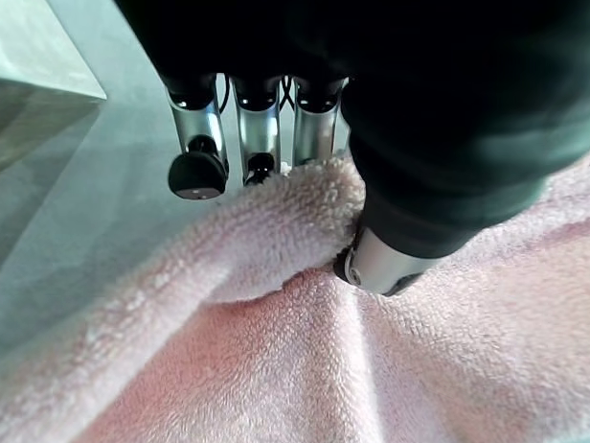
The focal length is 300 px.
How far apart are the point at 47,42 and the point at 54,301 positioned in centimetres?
19.9

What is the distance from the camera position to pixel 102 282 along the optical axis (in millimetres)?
243

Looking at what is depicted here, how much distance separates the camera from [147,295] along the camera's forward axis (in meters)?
0.125

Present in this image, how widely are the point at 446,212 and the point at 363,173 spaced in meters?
0.019

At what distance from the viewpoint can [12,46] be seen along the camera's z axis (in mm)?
117

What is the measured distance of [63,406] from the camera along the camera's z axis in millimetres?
125

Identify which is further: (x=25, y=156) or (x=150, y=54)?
(x=25, y=156)

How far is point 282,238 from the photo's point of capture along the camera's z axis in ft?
0.417

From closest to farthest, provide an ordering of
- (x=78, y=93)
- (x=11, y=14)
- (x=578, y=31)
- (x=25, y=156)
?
(x=578, y=31), (x=11, y=14), (x=78, y=93), (x=25, y=156)

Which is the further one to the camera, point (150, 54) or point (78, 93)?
point (78, 93)

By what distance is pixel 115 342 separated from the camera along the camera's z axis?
0.414ft

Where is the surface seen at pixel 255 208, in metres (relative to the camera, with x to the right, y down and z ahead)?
(-0.017, -0.005, 0.127)

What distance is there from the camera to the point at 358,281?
11.9 centimetres

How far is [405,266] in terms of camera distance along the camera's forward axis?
0.300 ft

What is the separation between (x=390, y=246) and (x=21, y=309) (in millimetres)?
308

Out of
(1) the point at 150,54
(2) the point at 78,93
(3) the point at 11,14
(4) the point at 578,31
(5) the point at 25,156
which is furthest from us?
(5) the point at 25,156

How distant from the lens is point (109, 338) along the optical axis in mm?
125

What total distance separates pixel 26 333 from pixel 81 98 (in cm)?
21.0

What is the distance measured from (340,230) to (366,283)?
0.024m

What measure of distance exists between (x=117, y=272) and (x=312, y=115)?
205 mm

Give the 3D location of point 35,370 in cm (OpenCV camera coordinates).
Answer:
(-10.8, 6.2, 12.4)

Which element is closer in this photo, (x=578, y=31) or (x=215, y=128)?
(x=578, y=31)

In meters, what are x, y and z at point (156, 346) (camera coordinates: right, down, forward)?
(-0.063, 0.057, 0.136)
